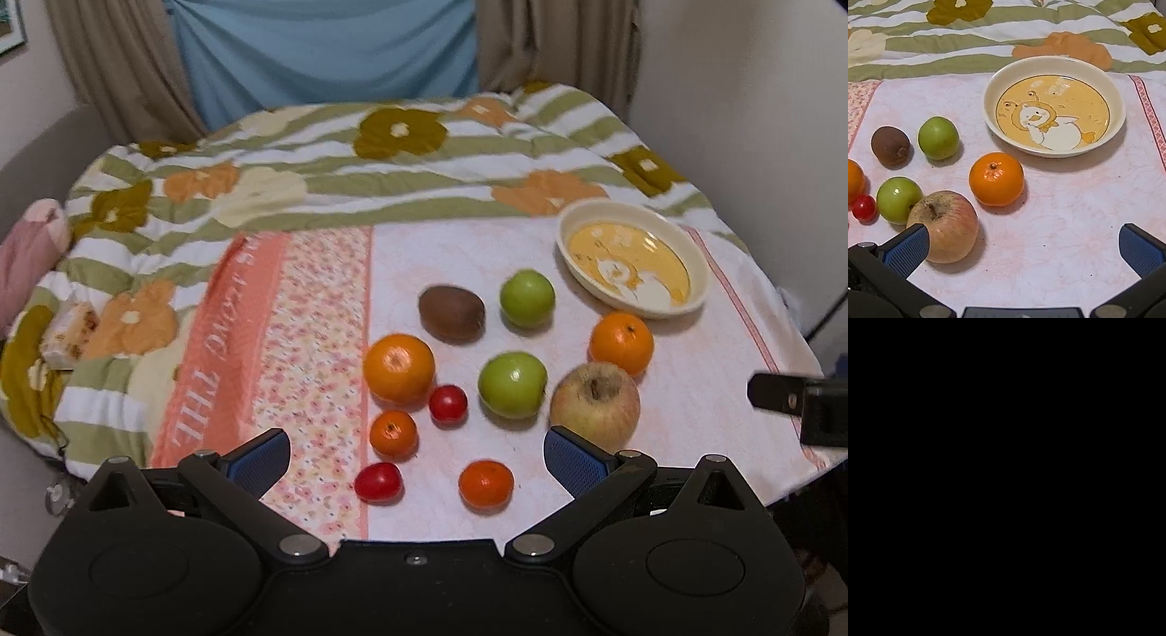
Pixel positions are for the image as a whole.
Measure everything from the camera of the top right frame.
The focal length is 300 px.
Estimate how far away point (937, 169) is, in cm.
37.1
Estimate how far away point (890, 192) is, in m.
0.301
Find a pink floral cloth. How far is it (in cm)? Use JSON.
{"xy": [1077, 228], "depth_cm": 31.7}
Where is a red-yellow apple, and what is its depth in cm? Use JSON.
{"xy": [943, 225], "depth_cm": 25.7}
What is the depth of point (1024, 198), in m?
0.343
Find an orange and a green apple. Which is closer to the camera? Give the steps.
Orange: at (996, 179), depth ≈ 30.9 cm
Green apple: at (938, 138), depth ≈ 35.0 cm
Depths: 30.9 < 35.0
Closer to the camera: orange
